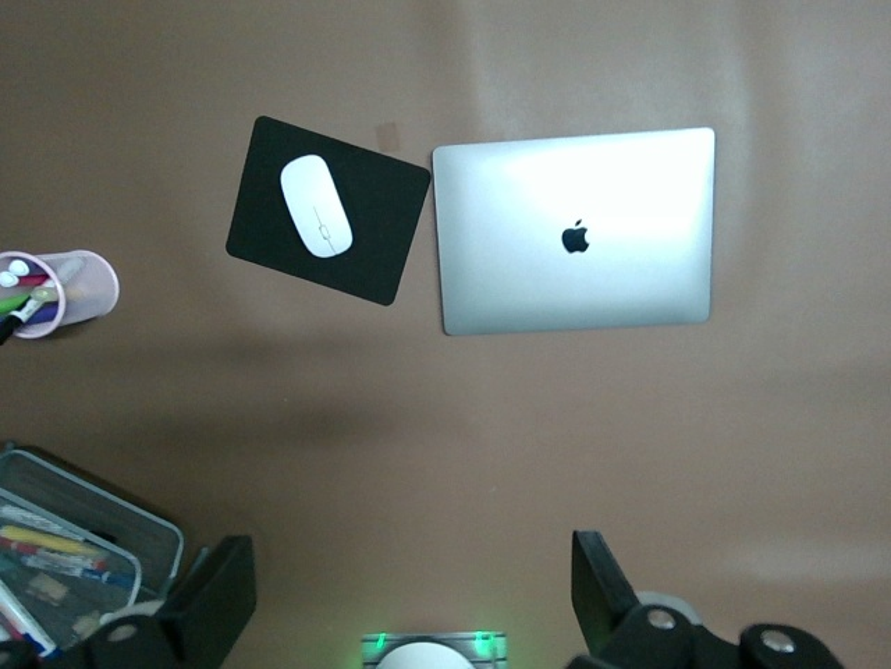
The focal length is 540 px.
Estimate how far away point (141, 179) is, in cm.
62.0
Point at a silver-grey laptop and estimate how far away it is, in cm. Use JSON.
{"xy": [577, 233], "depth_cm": 60.0}
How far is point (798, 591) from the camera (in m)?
0.68
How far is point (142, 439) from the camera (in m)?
0.69
